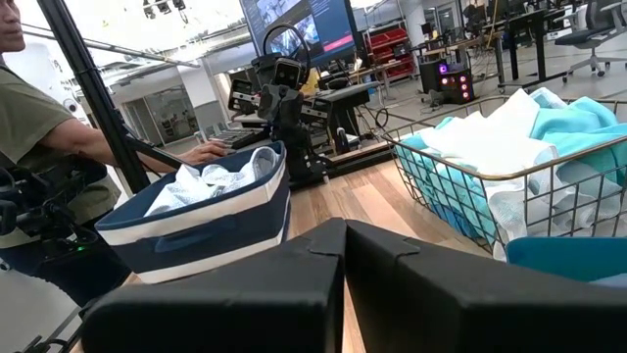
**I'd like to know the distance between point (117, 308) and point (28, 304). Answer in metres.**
approx. 3.540 metres

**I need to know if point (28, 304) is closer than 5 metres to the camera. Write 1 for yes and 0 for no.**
1

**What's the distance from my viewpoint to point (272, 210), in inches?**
approx. 18.6 inches

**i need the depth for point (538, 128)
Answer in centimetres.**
approx. 35.9 centimetres

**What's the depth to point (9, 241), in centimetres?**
approx. 81.2 centimetres

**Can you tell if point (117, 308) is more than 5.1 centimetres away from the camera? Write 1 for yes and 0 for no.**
0

